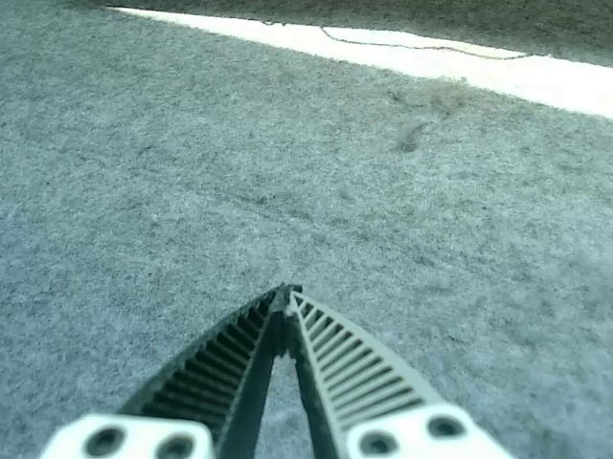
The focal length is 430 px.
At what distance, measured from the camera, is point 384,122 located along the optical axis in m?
0.275

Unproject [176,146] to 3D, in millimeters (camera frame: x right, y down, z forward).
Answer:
(-83, -52, 275)

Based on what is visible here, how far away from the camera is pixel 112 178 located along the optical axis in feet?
0.863

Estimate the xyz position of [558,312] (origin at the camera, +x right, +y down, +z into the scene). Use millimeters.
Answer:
(115, 38, 198)

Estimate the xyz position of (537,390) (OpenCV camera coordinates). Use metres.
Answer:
(0.096, 0.067, 0.179)

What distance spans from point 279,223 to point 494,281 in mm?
113

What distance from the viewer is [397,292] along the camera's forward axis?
20.8cm

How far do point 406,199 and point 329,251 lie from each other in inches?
2.13

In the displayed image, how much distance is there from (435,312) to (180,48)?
10.81 inches

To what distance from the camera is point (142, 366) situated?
19.6 cm

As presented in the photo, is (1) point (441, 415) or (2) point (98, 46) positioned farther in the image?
(2) point (98, 46)

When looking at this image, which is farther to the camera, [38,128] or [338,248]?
[38,128]

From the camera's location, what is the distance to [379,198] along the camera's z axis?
0.241 meters

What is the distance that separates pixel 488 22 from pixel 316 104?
0.156 m

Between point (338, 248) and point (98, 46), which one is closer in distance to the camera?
point (338, 248)

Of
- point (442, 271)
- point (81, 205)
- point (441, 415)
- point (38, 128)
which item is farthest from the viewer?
point (38, 128)

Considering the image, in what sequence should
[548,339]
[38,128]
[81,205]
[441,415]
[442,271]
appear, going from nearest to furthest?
[441,415] → [548,339] → [442,271] → [81,205] → [38,128]

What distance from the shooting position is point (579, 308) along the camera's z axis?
0.198 meters

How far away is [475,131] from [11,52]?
0.364 meters

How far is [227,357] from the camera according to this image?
100 mm

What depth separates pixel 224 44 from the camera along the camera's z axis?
0.336 metres

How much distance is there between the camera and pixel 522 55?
0.999ft
